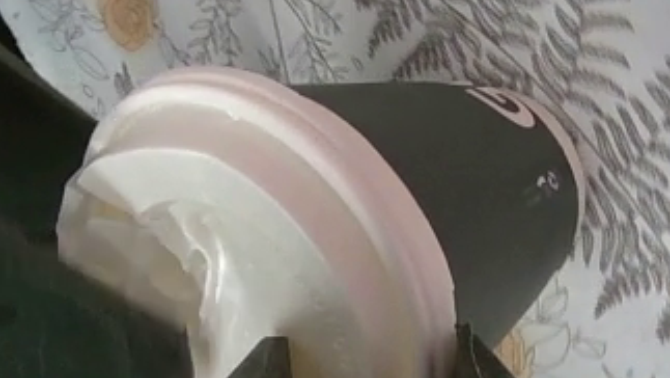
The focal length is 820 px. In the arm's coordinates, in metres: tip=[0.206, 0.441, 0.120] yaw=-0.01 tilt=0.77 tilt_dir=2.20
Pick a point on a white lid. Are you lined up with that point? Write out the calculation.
White lid: at (301, 237)
Where the gripper would land if lowered straight down: (561, 225)
Offset right in the image ≈ -0.003 m
Offset up in the image ≈ 0.025 m
Image right, in the arm's axes = (cos(yaw), sin(yaw)) = (cos(-0.01), sin(-0.01)) = (1.000, -0.010)
Image up, in the arm's axes = (-sin(yaw), cos(yaw)) = (0.010, 1.000)
Move = offset right × image right + offset up × image up = -0.003 × (1.000, -0.010) + 0.025 × (0.010, 1.000) = (-0.003, 0.025) m
Target = tip + move = (0.206, 0.441) + (-0.003, 0.025) = (0.203, 0.466) m
Distance to move = √((-0.003)² + 0.025²) = 0.025 m
Lined up (within 0.02 m)? 0.025 ≥ 0.02, so no
